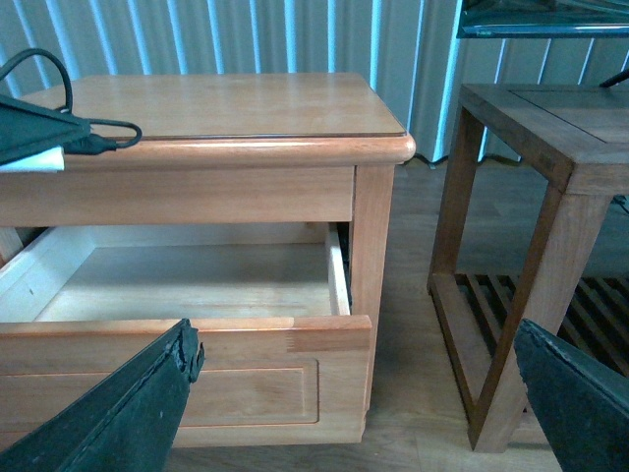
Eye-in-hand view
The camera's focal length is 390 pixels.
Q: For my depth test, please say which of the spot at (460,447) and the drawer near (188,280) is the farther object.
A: spot at (460,447)
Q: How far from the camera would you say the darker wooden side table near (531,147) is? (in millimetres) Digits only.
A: 444
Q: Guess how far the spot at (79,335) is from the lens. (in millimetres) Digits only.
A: 280
